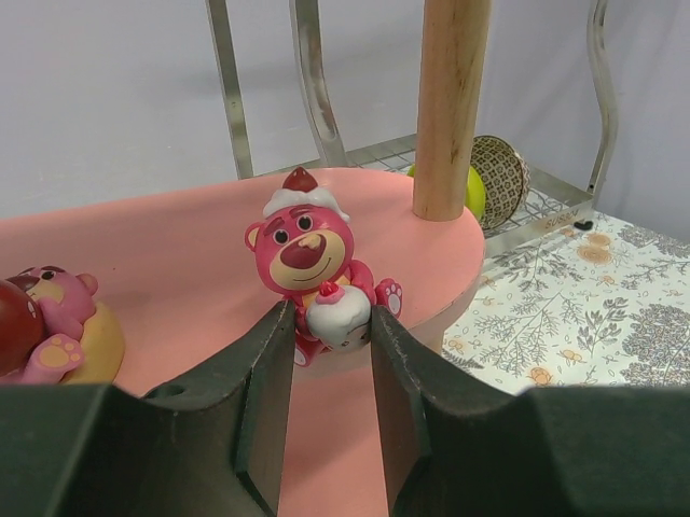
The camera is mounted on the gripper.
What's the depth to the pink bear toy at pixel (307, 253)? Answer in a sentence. From the viewpoint of this photo, the pink bear toy at pixel (307, 253) is 0.141 metres away.
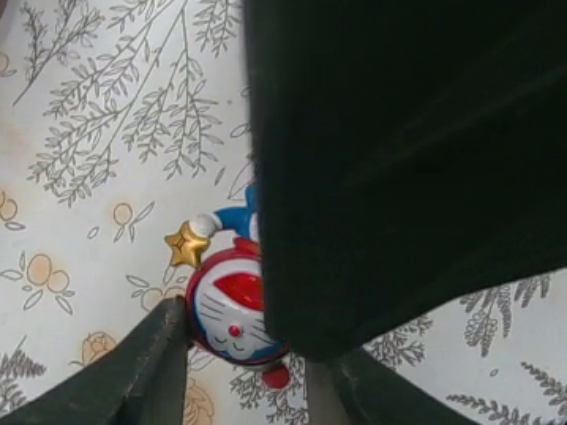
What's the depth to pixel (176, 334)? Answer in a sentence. From the viewpoint of this photo, pixel (176, 334) is 0.124 metres away.
